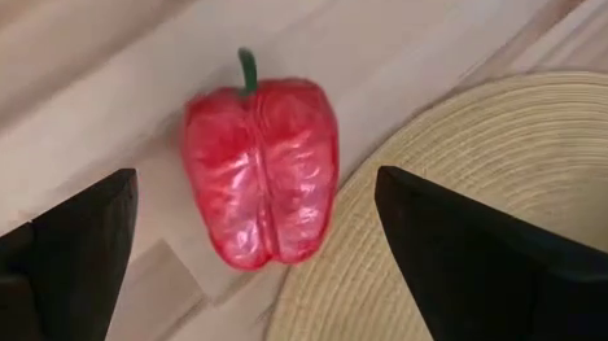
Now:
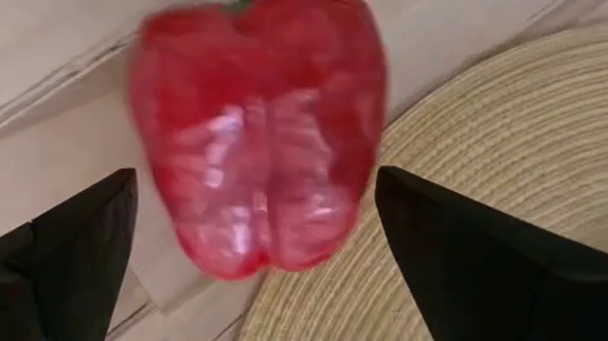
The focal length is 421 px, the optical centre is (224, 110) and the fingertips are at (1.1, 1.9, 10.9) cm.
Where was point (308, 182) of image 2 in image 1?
[294, 199]
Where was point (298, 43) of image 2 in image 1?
[280, 114]
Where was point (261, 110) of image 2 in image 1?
[259, 156]
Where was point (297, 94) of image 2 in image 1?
[281, 144]
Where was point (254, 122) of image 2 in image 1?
[256, 163]
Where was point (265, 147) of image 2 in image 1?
[264, 178]
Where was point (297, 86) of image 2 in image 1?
[281, 139]
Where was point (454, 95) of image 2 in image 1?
[411, 134]
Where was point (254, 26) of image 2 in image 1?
[253, 106]
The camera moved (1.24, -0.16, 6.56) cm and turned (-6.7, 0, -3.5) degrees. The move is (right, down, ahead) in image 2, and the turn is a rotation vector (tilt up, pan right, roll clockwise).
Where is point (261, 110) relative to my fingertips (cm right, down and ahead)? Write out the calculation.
Match in image 1: (259, 156)
Lens distortion: small
Without the rotation = (259, 156) rotated by (6.7, 0, 3.5) degrees = (257, 109)
Shift in x = 257 - 261 = -4 px, too small to triangulate
Depth ≈ 10.2 cm
Right of the camera = (x - centre x) * depth / focal length = (261 - 224) * 10.2 / 421 = 0.9 cm
Down from the camera = (y - centre y) * depth / focal length = (110 - 110) * 10.2 / 421 = 0.0 cm
From the fingertips = (right, down, depth) - fingertips = (0.9, 0.0, 10.2) - (1.1, 1.9, 10.9) = (-0.2, -1.9, -0.7) cm
Between the fingers? no
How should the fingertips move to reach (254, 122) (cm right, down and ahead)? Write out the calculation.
Match in image 1: (256, 163)
Lens distortion: small
Without the rotation = (256, 163) rotated by (6.7, 0, 3.5) degrees = (254, 115)
Shift in y = 115 - 122 = -7 px, too small to triangulate
Depth ≈ 10.2 cm
Right of the camera = (x - centre x) * depth / focal length = (254 - 224) * 10.2 / 421 = 0.7 cm
Down from the camera = (y - centre y) * depth / focal length = (122 - 110) * 10.2 / 421 = 0.3 cm
From the fingertips = (right, down, depth) - fingertips = (0.7, 0.3, 10.2) - (1.1, 1.9, 10.9) = (-0.4, -1.6, -0.7) cm
Between the fingers? maybe
